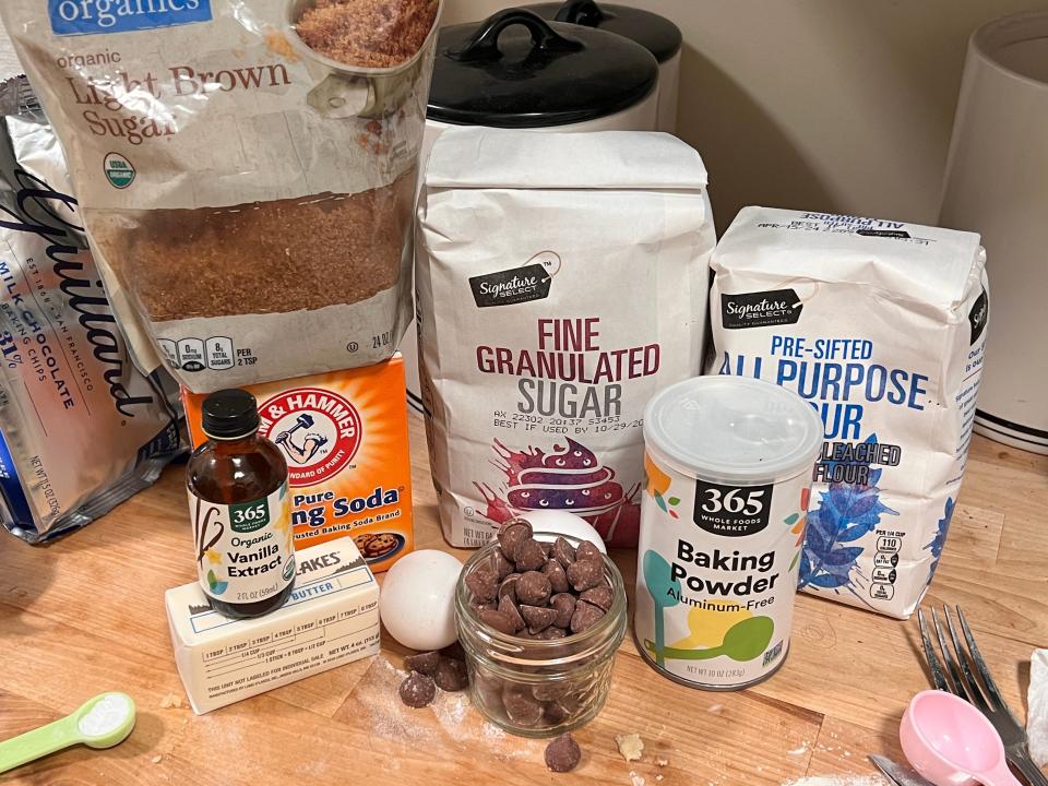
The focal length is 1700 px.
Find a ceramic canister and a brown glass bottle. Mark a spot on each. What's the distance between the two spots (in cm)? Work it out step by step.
Ceramic canister: at (532, 91), depth ≈ 80.4 cm
Brown glass bottle: at (240, 510), depth ≈ 70.4 cm
Difference across the image ≈ 22.6 cm
Depth difference = 80.4 − 70.4 = 10.0 cm
Distance = √(difference across the image² + depth difference²) = √(22.6² + 10.0²) = 24.7 cm
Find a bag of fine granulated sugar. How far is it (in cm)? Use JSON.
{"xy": [554, 319], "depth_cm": 75.7}
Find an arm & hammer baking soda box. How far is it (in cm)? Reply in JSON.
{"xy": [340, 455], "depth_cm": 77.9}
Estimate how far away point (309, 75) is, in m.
0.680
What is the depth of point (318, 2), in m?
0.672
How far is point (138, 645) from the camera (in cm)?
77.1
